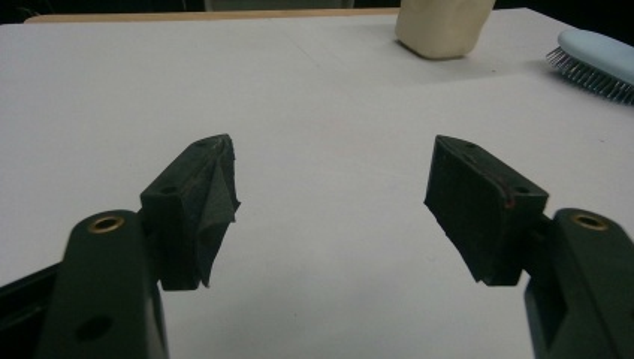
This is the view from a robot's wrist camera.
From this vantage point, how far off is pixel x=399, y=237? Maybe 7.1 inches.
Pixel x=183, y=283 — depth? The depth is 3.3 inches.
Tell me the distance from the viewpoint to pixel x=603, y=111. Depth: 13.0 inches.
